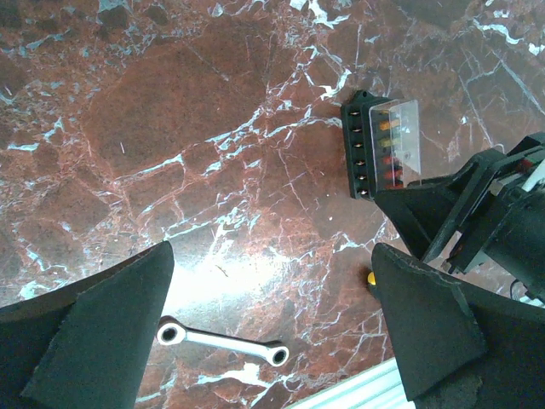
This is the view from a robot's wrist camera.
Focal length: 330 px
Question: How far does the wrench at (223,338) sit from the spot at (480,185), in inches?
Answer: about 9.2 inches

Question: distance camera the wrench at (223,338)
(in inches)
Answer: about 11.6 inches

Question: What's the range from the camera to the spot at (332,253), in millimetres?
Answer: about 345 millimetres

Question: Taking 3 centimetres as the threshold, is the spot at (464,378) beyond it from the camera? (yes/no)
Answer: yes

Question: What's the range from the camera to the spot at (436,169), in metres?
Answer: about 0.407 metres

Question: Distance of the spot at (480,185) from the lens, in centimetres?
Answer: about 20.9 centimetres

